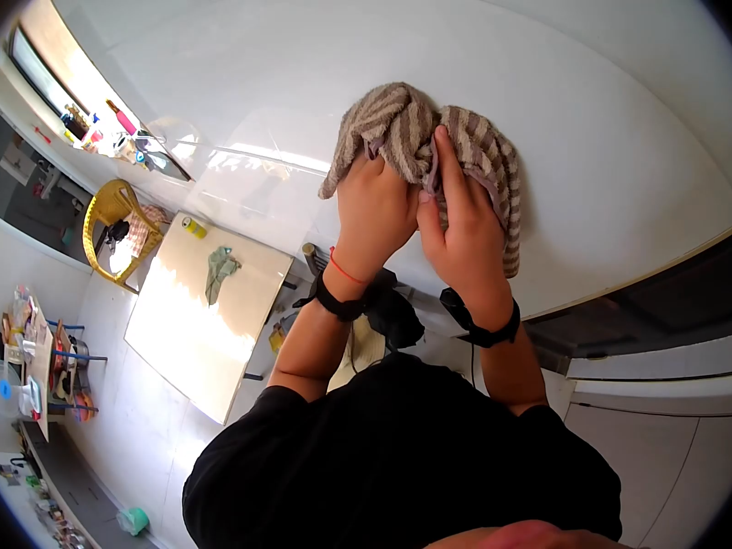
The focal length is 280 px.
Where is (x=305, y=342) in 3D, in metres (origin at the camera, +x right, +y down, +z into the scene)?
(-0.080, 0.090, 0.358)

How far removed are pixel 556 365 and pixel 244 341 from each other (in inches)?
67.55

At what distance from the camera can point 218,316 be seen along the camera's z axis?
1083 millimetres

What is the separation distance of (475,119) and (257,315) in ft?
3.54

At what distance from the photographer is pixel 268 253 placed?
1152 mm

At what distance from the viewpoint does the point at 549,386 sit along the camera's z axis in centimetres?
134.9

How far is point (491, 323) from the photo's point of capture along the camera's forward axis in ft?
0.93

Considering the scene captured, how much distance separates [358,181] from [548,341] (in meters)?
1.54

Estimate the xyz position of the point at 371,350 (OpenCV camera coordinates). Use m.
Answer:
(0.022, 0.300, 1.080)

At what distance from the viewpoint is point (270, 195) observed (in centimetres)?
116.7

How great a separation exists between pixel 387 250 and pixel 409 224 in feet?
0.12

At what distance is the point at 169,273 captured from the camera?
1.16 m

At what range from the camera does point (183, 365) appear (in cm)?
104.8

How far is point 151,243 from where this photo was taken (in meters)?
1.38

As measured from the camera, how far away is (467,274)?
0.25m

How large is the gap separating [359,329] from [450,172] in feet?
2.90

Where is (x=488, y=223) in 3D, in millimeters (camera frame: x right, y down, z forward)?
(112, -46, 236)

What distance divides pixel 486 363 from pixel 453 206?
0.24 metres
